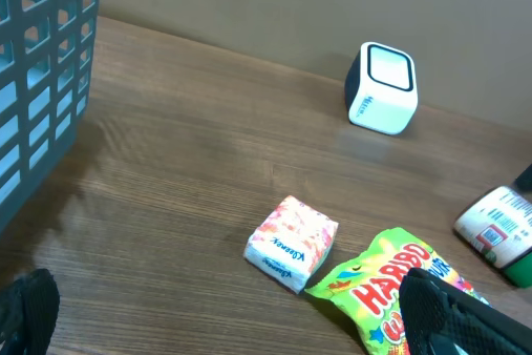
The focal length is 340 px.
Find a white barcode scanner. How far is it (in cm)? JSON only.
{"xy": [380, 87], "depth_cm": 47.2}
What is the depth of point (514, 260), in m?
0.320
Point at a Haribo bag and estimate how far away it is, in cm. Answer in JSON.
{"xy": [359, 286], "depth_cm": 25.8}
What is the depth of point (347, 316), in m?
0.266
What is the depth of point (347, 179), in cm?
40.0
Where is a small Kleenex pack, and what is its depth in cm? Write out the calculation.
Location: (289, 245)
Opposite edges: (263, 222), (321, 261)
Size in the image = sqrt((321 - 263)^2 + (261 - 222)^2) = 70 px
Actual size ≈ 5.4 cm
Depth = focal length * actual size / size in the image = 340 * 5.4 / 70 = 26.2 cm
